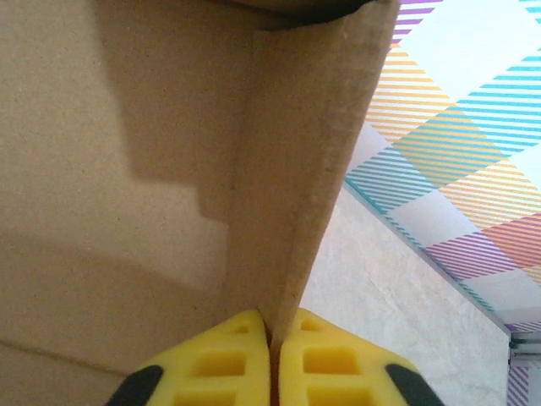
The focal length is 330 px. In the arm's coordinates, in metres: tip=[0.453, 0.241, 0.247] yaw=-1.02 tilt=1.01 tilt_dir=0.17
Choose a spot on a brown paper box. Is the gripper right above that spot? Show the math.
Brown paper box: pixel (177, 137)
Where the gripper would land: (132, 351)
Error right in the image ≈ -0.028 m, after correcting for the viewing angle (in raw pixels, the point is right of the landing spot)
Error up in the image ≈ 0.071 m
Image right, in the arm's axes = (cos(yaw), sin(yaw)) = (cos(-1.02), sin(-1.02)) = (0.523, -0.852)
Image up, in the arm's axes = (-sin(yaw), cos(yaw)) = (0.852, 0.523)
Move = error right × image right + error up × image up = -0.028 × (0.523, -0.852) + 0.071 × (0.852, 0.523) = (0.046, 0.061) m
Target = tip + move = (0.453, 0.241) + (0.046, 0.061) = (0.499, 0.302) m
Distance to move = √(0.046² + 0.061²) = 0.076 m
Lined up (within 0.02 m)? 0.076 ≥ 0.02, so no
